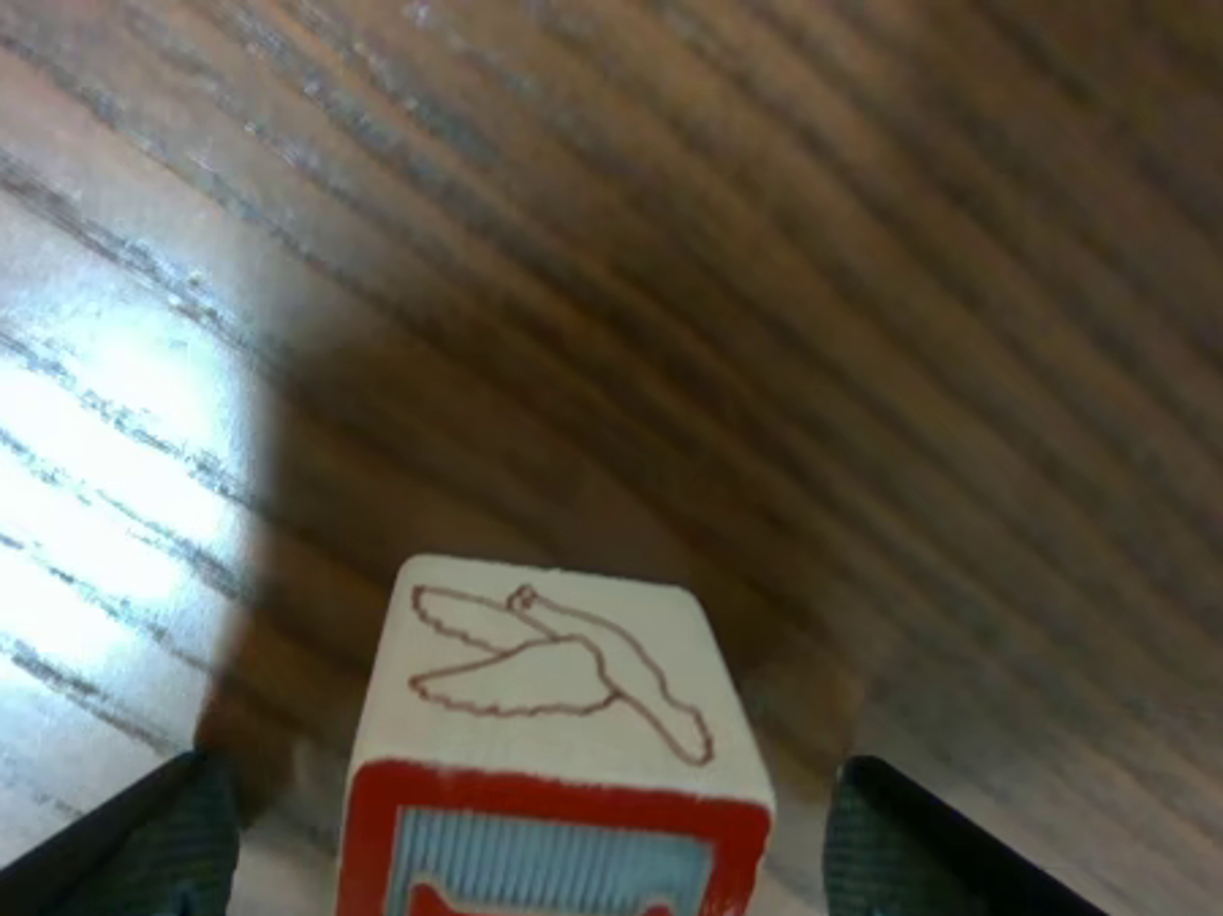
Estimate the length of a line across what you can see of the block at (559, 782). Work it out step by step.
Actual span ≈ 2.9 cm
Edges: (352, 764), (774, 802)
Apparent span = √((774 - 352)² + (802 - 764)²) = 424 px
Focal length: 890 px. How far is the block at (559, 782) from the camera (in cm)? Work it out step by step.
Distance from the camera = focal length × actual span / apparent span = 890 × 2.9 / 424 = 6.1 cm
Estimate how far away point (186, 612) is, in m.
0.088
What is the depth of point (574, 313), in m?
0.078
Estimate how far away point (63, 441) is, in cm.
8.2
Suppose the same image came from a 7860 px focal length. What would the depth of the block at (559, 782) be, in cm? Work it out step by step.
Distance from the camera = focal length × actual span / apparent span = 7860 × 2.9 / 424 = 53.8 cm
